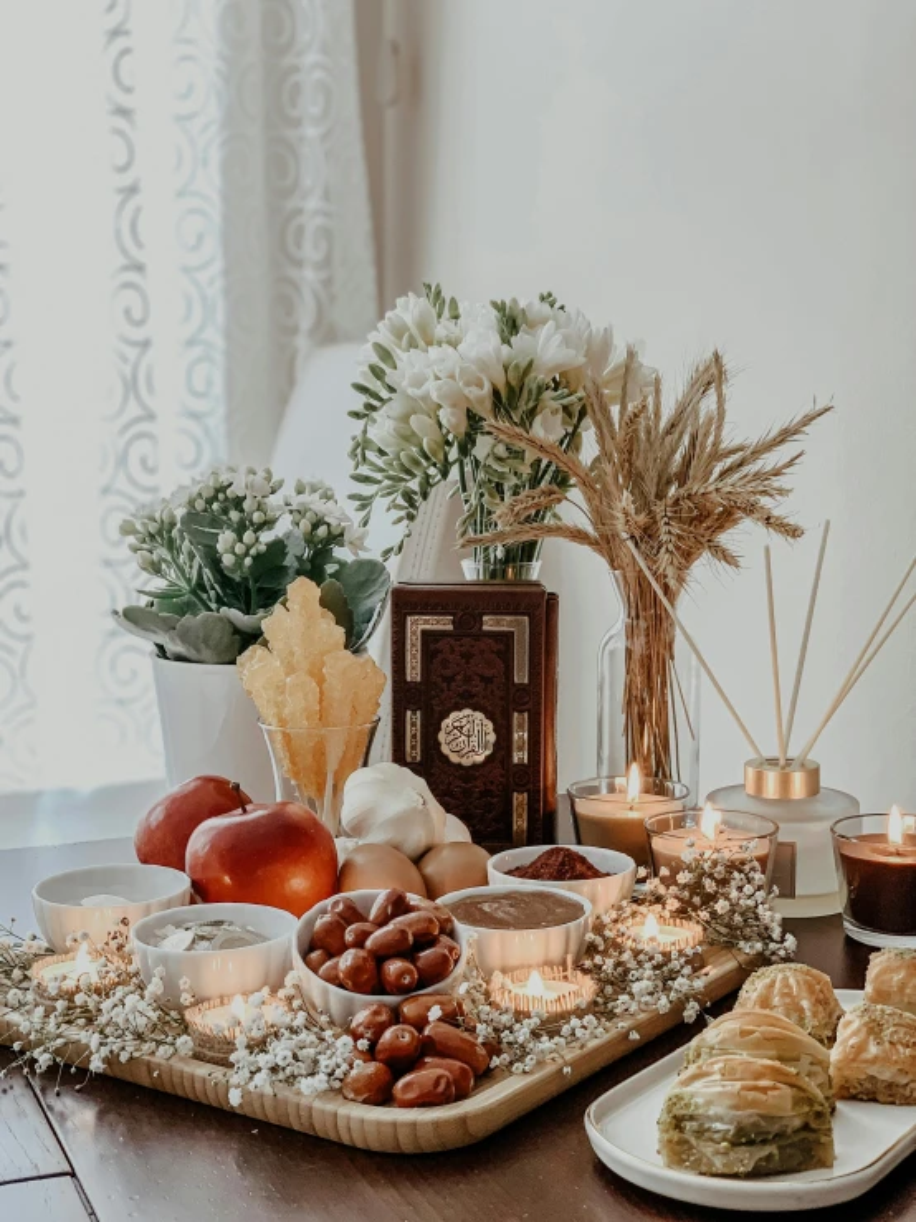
Find the distance between the white flower bouquet @ (x=473, y=391) and the camera. Answer in a sentence.
The z-distance from the camera to the white flower bouquet @ (x=473, y=391) is 1.33 m.

distance from the ornate book cover @ (x=478, y=701) to the white flower bouquet @ (x=473, y=391)? Answer in a sentence.
Measured point to point, the ornate book cover @ (x=478, y=701) and the white flower bouquet @ (x=473, y=391) are 0.19 m apart.

Could you estimate how far the reed diffuser bottle @ (x=801, y=771) is from the camera? Answer in a sentence.
From the viewpoint of this photo, the reed diffuser bottle @ (x=801, y=771) is 1.26 m away.

What distance is the clear glass vase @ (x=647, y=692) from the camera at? Answer in a sentence.
From the lens, the clear glass vase @ (x=647, y=692) is about 1.33 m away.

From the camera's point of view, which is nearer: pixel (x=524, y=1026) or the ornate book cover? Answer in a sentence.
Of the two, pixel (x=524, y=1026) and the ornate book cover, the one nearest the camera is pixel (x=524, y=1026).

Compare the depth of pixel (x=721, y=300) and the diffuser reed stick @ (x=806, y=634); which is closer to the camera? Answer in a sentence.
Pixel (x=721, y=300) and the diffuser reed stick @ (x=806, y=634) differ in depth, and the closer of them is the diffuser reed stick @ (x=806, y=634).

Okay, how far behind pixel (x=462, y=873) does pixel (x=850, y=285) sit? Answer in a sentence.
Compared with pixel (x=462, y=873), pixel (x=850, y=285) is farther from the lens by 0.34 m.

Estimate the distance from the camera to the dried wheat bundle. Answer in a sentence.
The distance from the camera to the dried wheat bundle is 1.25 m.

